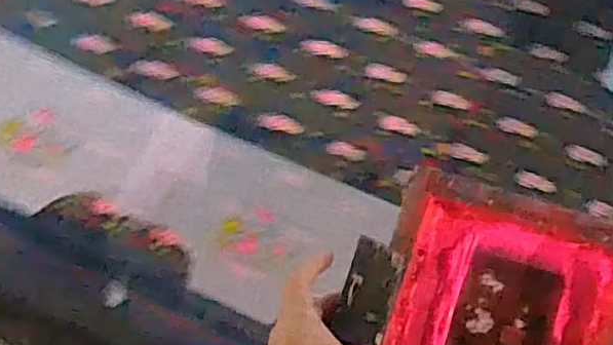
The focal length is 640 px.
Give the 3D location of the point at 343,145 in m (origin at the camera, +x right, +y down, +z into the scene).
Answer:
(0.040, -0.028, 0.657)

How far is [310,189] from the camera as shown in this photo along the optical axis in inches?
25.49

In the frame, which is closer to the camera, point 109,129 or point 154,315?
point 154,315

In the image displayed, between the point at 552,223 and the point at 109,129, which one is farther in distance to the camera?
the point at 109,129

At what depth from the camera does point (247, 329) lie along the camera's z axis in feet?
1.976

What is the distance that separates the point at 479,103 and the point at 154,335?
39.7cm

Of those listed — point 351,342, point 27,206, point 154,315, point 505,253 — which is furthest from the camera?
point 27,206

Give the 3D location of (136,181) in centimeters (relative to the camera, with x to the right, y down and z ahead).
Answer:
(-16.8, 0.8, 67.0)

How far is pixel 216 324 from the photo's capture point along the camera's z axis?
609 mm

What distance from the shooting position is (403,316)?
526 mm

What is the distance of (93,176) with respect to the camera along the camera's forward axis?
2.235 ft

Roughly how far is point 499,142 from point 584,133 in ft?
0.295

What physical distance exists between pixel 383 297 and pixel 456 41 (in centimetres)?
33.6

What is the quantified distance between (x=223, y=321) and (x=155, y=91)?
25.6cm

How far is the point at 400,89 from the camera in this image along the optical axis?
26.69 inches

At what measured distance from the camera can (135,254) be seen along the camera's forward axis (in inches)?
25.37

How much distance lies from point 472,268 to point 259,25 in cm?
36.3

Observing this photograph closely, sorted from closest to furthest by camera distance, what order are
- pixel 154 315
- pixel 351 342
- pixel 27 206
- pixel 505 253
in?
1. pixel 351 342
2. pixel 505 253
3. pixel 154 315
4. pixel 27 206

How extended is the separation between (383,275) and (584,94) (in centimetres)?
32.8

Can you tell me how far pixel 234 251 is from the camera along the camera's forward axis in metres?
0.633

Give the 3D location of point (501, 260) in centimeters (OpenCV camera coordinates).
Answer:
(16.8, 7.5, 52.7)

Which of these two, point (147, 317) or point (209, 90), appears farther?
point (209, 90)

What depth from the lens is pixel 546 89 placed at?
66.0cm
